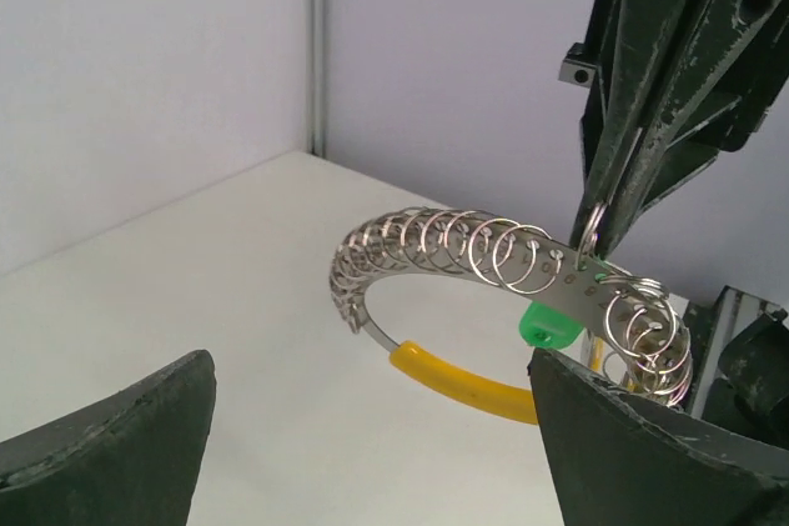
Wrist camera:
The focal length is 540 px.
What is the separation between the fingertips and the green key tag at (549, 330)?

7.0 cm

